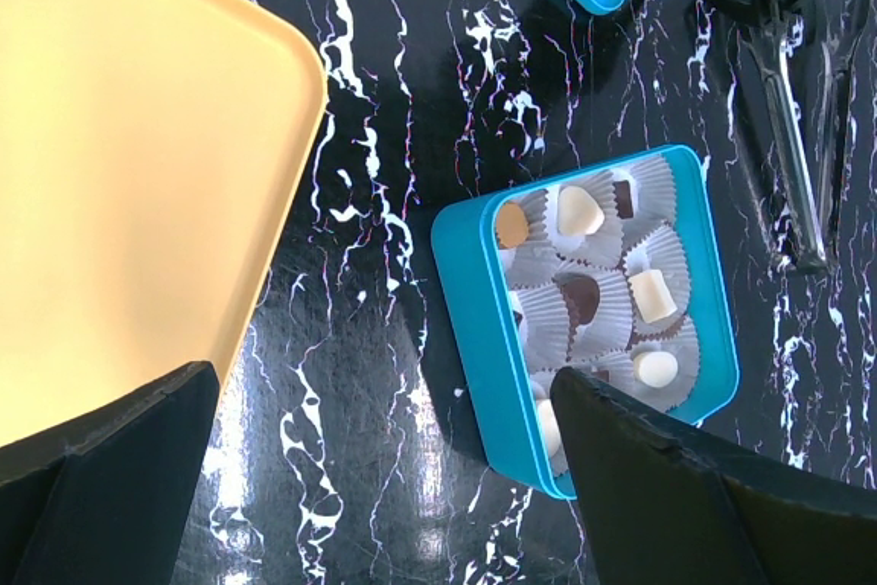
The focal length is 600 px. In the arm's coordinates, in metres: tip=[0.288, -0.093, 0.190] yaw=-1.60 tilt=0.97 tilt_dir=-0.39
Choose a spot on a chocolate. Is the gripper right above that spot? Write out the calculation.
Chocolate: at (580, 299)
Spot straight below the gripper: (231, 343)
Offset right in the picture ≈ 0.221 m
Offset up in the picture ≈ 0.027 m
Picture right, in the arm's axes = (cos(yaw), sin(yaw)) = (cos(-1.60), sin(-1.60)) = (-0.029, -1.000)
Picture up, in the arm's axes = (-sin(yaw), cos(yaw)) = (1.000, -0.029)
Move = offset right · picture right + offset up · picture up = 0.221 · (-0.029, -1.000) + 0.027 · (1.000, -0.029) = (0.021, -0.222) m
Target = tip + move = (0.288, -0.093) + (0.021, -0.222) = (0.309, -0.315) m
Length of the move = √(0.021² + (-0.222)²) = 0.223 m
Lined up (within 0.02 m)? 0.223 ≥ 0.02, so no
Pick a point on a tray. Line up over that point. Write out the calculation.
Tray: at (72, 191)
Spot straight below the gripper: (231, 343)
Offset right in the picture ≈ -0.073 m
Offset up in the picture ≈ 0.071 m
Picture right, in the arm's axes = (cos(yaw), sin(yaw)) = (cos(-1.60), sin(-1.60)) = (-0.029, -1.000)
Picture up, in the arm's axes = (-sin(yaw), cos(yaw)) = (1.000, -0.029)
Move = offset right · picture right + offset up · picture up = -0.073 · (-0.029, -1.000) + 0.071 · (1.000, -0.029) = (0.073, 0.071) m
Target = tip + move = (0.288, -0.093) + (0.073, 0.071) = (0.361, -0.022) m
Length of the move = √(0.073² + 0.071²) = 0.102 m
Lined up before moving (within 0.02 m)? 0.102 ≥ 0.02, so no
